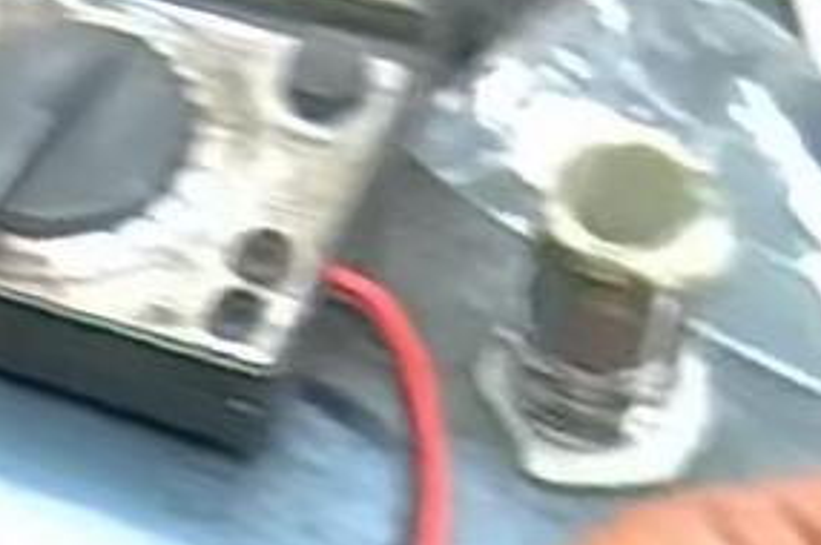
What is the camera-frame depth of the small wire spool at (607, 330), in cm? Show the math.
Edge pixels: (629, 124), (580, 489)
Real span parallel to the image plane ≈ 6.4 cm
Span in pixels = √((629 − 580)² + (489 − 124)²) = 368 px
Focal length ≈ 2090 px
Distance = focal length × real span / span in pixels = 2090 × 6.4 / 368 = 36.3 cm
